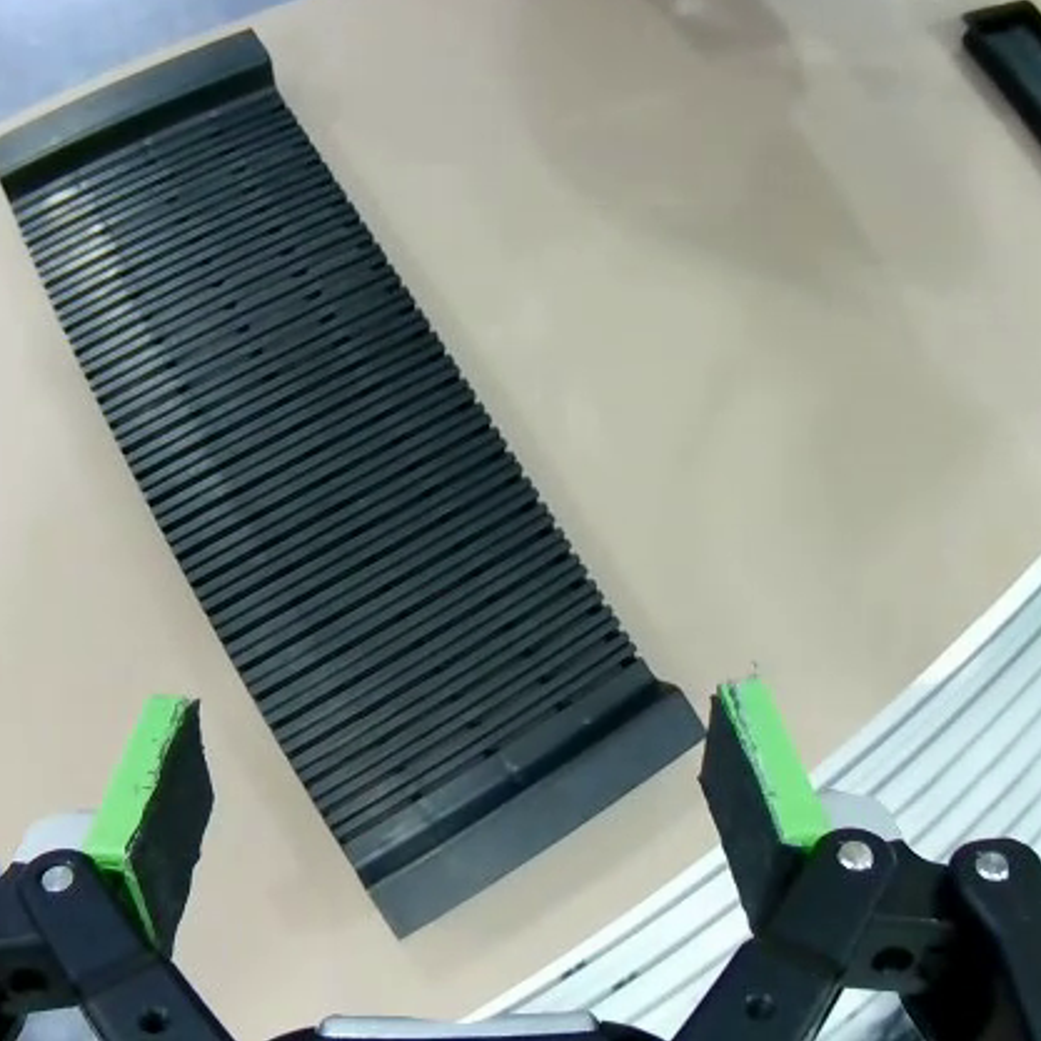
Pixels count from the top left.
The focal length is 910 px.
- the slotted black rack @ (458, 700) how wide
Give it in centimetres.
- ~17.6 centimetres
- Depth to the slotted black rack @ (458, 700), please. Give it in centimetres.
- ~43.0 centimetres
